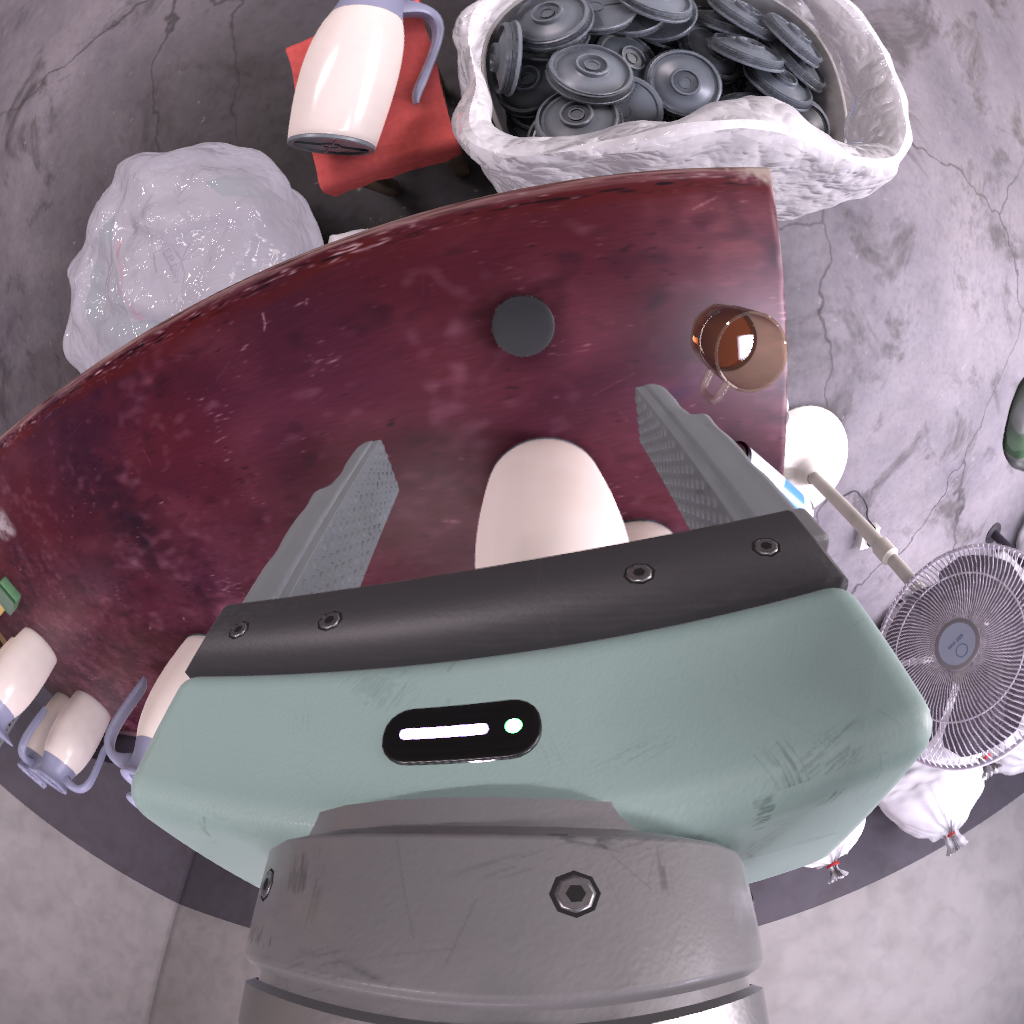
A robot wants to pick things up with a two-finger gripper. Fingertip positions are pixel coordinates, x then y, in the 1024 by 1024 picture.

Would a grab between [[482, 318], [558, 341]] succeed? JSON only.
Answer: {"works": true}

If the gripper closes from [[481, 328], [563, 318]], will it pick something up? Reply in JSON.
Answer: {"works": true}

